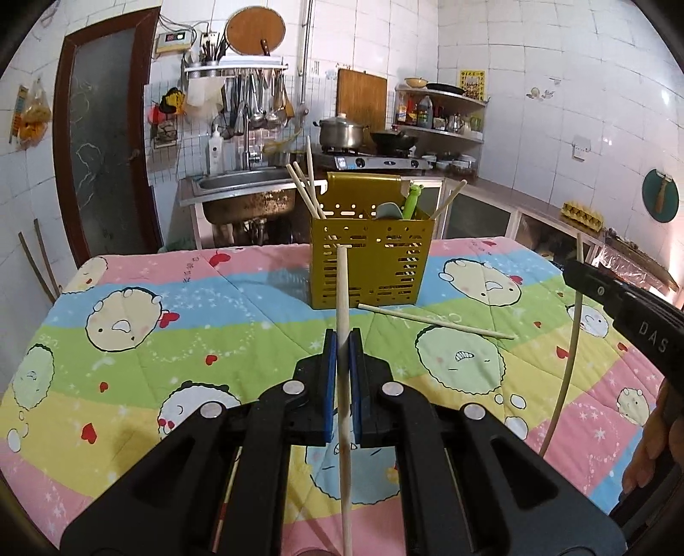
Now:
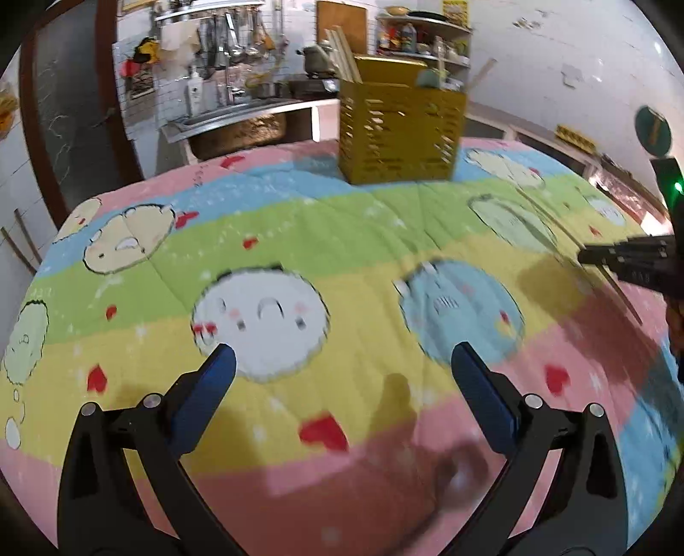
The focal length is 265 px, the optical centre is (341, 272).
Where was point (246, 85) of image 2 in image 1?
[263, 151]
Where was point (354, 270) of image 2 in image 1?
hidden
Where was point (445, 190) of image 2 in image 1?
[400, 320]
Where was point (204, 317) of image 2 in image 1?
[167, 415]
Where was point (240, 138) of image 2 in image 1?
[249, 209]
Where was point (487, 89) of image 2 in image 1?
[499, 165]
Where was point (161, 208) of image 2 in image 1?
[153, 297]
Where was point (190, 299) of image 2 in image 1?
[160, 398]
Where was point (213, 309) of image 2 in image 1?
[174, 412]
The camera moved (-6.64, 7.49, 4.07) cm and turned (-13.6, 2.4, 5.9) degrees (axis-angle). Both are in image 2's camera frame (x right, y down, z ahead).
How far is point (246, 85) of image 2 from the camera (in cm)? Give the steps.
Match in image 1: (263, 151)
Lens distortion: too large to triangulate
Estimated depth ≈ 111.9 cm
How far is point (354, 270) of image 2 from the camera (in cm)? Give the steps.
Match in image 1: hidden, so can't triangulate
Estimated depth ≈ 20.2 cm
